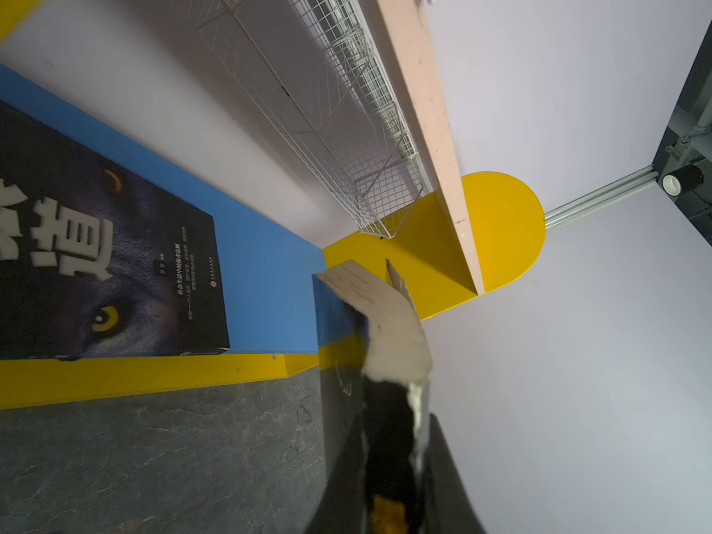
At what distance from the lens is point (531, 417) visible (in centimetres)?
67.8

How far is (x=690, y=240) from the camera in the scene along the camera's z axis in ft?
2.106

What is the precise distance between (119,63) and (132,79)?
18mm

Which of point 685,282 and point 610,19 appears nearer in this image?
point 610,19

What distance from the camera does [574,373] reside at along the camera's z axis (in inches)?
26.21

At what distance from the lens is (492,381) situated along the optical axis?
0.740m

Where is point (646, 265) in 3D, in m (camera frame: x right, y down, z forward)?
(0.718, -0.003, 0.669)

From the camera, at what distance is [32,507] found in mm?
280

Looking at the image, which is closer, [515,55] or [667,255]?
[515,55]

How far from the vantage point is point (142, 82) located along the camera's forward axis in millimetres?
428

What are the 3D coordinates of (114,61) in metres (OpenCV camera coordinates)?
(-0.298, -0.240, 0.405)

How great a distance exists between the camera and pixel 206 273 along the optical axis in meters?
0.320

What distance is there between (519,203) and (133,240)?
1.648ft

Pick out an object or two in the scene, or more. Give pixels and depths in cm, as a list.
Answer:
- wolf-face book (84, 259): 22.9 cm

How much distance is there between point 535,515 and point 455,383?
29.2 cm

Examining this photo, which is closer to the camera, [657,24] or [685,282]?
[657,24]

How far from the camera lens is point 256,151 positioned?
20.95 inches

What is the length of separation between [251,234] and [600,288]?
811 millimetres
